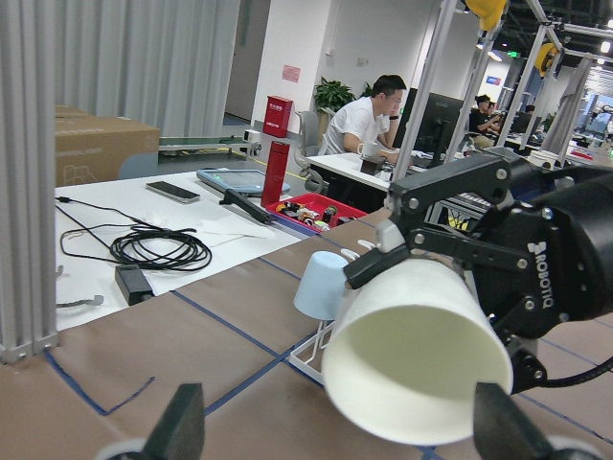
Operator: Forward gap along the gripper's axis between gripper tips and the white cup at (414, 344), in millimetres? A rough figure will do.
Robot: roughly 53 millimetres
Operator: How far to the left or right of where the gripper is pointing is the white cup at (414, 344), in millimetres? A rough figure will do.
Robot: right by 38 millimetres
